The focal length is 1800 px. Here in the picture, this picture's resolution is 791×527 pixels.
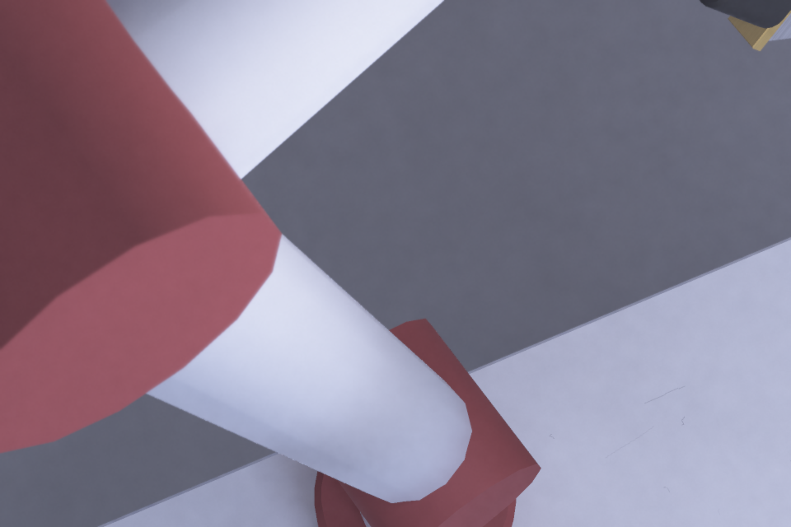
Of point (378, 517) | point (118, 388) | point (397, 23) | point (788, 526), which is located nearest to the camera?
point (118, 388)

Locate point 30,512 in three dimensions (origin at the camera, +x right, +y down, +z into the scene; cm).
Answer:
(-36.8, 25.1, 180.8)

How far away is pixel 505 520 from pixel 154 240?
620mm

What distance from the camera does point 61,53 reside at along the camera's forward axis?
38.3cm

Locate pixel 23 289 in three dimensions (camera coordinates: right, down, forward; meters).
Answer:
(-0.075, 0.005, 0.361)

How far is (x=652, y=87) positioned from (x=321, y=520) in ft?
3.67

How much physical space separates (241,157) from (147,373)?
5.9 cm

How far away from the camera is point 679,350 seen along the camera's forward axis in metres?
1.03

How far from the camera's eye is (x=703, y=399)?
101.9 cm

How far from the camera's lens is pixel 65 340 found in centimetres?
37.8

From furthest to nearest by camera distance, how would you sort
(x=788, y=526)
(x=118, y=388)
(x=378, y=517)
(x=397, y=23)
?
1. (x=788, y=526)
2. (x=378, y=517)
3. (x=397, y=23)
4. (x=118, y=388)

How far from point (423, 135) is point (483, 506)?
113.7 centimetres

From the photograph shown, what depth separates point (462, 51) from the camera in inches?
78.60

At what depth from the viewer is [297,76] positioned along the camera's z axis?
459 mm

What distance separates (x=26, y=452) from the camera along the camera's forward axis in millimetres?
1831

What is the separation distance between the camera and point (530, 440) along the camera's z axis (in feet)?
3.31

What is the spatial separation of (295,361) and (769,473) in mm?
526

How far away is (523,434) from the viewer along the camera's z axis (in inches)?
39.82

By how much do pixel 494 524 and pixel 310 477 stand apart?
11.2 centimetres

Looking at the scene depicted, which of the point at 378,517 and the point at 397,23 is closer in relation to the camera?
the point at 397,23

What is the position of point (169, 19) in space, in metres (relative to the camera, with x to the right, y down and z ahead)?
(-0.053, -0.058, 0.424)

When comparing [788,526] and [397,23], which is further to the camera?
[788,526]
